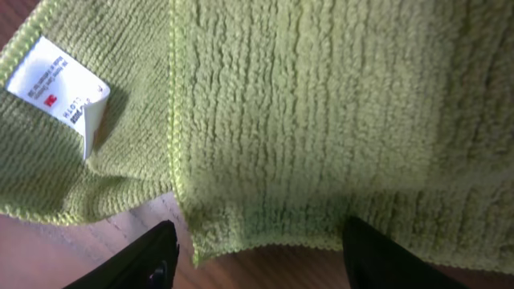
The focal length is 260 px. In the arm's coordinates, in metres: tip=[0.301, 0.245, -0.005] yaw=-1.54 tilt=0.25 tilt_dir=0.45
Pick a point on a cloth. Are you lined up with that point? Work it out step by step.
Cloth: at (315, 112)
Where the gripper would land: (254, 235)
Gap right in the picture ~ 0.018 m
Gap up in the picture ~ 0.047 m
Picture right, in the arm's axes = (cos(yaw), sin(yaw)) = (cos(-1.54), sin(-1.54)) = (0.031, -1.000)
Picture up, in the arm's axes = (-sin(yaw), cos(yaw)) = (1.000, 0.031)
Move = gap right * picture right + gap up * picture up = 0.018 * (0.031, -1.000) + 0.047 * (1.000, 0.031) = (0.048, -0.017) m
Goal = tip + move = (0.301, 0.245) + (0.048, -0.017) = (0.349, 0.228) m
Length of the move = sqrt(0.048**2 + (-0.017)**2) = 0.051 m
Lined up (within 0.02 m)? 0.051 >= 0.02, so no
